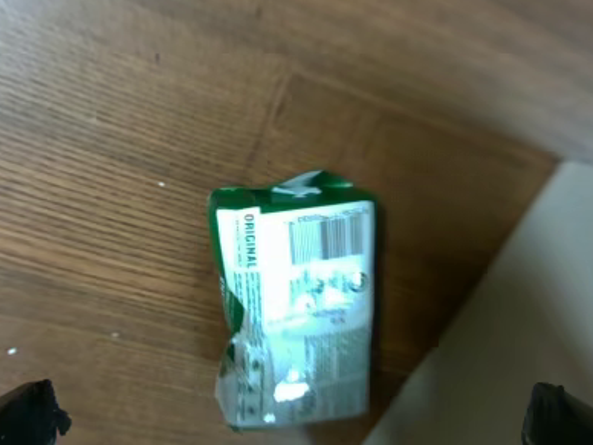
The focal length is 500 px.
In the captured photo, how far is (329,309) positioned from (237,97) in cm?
8.1

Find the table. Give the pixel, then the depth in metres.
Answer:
(32, 138), 0.167 metres

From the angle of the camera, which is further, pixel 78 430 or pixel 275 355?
pixel 78 430

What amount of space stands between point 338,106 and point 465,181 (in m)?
0.062

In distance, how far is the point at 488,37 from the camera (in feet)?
0.607

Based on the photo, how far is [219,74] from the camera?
0.563 ft

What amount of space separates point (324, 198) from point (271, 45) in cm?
5.6

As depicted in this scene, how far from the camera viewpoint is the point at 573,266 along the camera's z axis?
178 millimetres

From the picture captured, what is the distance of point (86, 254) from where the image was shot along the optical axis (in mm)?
182

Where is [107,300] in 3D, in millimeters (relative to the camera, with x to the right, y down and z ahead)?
(-72, 30, 188)

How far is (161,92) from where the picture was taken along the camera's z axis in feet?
0.558

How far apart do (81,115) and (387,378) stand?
166mm

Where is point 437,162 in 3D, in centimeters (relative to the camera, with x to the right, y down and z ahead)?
(5.6, -2.3, 19.6)

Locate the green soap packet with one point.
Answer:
(295, 320)

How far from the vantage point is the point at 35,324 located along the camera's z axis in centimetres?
18.6

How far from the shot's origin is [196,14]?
0.165 m

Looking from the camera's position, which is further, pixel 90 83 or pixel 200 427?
pixel 200 427

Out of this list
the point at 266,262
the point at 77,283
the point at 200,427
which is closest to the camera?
the point at 266,262

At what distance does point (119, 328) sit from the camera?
19.3 cm
